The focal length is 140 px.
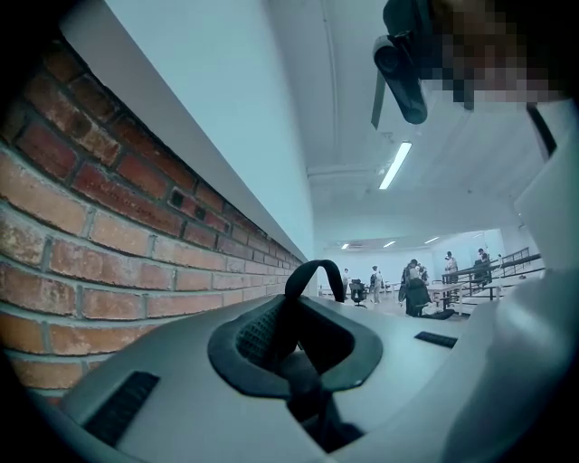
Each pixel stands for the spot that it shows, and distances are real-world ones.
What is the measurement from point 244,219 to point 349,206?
3187 millimetres

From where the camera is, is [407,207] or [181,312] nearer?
[181,312]

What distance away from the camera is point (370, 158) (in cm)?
207.4

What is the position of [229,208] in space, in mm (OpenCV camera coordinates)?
(-205, -78, 445)

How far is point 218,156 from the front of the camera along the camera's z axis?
21.7 cm

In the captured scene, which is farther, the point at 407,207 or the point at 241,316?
the point at 407,207

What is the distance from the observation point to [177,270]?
247 mm

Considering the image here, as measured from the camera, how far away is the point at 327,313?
0.252 ft

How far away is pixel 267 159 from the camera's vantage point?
1.412 ft

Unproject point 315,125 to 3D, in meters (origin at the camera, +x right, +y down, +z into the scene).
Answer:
(0.355, -1.443, 1.578)

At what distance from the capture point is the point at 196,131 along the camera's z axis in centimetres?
16.2

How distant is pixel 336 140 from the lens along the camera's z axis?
70.35 inches

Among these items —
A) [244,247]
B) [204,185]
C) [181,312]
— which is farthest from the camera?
[244,247]

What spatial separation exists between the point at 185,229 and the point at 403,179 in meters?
3.775

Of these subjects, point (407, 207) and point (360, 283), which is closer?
point (407, 207)

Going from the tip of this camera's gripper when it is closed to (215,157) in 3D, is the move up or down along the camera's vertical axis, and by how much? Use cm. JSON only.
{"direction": "up", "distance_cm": 18.9}

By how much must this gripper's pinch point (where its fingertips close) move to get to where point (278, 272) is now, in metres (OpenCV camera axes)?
(-0.084, 0.236, 0.815)

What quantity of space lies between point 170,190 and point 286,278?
103.4 centimetres

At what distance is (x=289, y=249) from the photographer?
0.984 meters

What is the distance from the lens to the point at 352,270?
4.487 metres

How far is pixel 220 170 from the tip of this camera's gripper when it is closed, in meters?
0.272

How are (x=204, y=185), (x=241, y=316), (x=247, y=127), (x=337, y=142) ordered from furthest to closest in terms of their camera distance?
1. (x=337, y=142)
2. (x=204, y=185)
3. (x=247, y=127)
4. (x=241, y=316)

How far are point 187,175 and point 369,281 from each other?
17.520 feet

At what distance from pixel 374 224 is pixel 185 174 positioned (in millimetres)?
3464

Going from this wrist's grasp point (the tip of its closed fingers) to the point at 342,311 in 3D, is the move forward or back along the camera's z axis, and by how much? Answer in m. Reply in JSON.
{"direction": "back", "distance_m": 0.034}

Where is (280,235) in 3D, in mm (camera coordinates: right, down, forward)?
(-45, 23, 666)

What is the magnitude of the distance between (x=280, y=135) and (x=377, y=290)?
17.593ft
